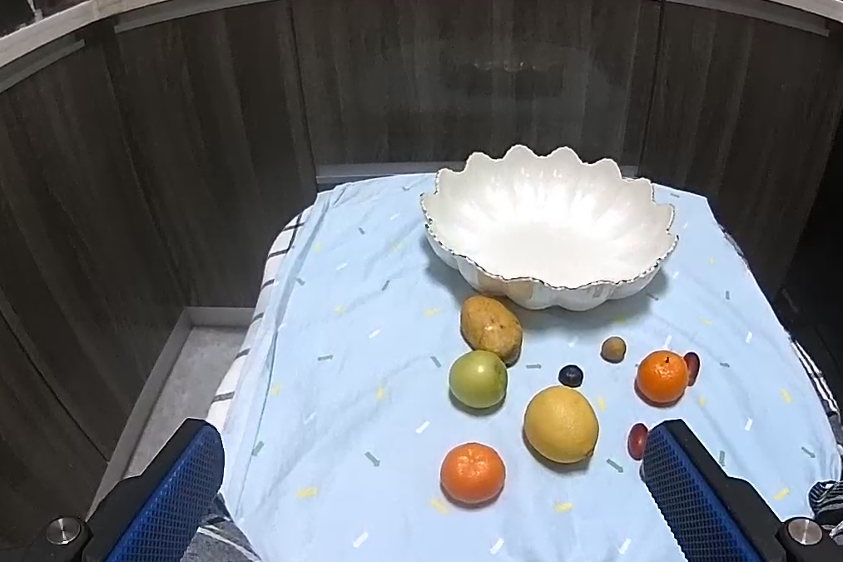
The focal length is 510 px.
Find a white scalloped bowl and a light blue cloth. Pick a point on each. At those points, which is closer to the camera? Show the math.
White scalloped bowl: pixel (557, 228), depth ≈ 61.1 cm
Light blue cloth: pixel (344, 420), depth ≈ 40.1 cm
Depths: 40.1 < 61.1
Answer: light blue cloth
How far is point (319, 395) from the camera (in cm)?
42.4
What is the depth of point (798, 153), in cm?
78.7
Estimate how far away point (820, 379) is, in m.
0.404
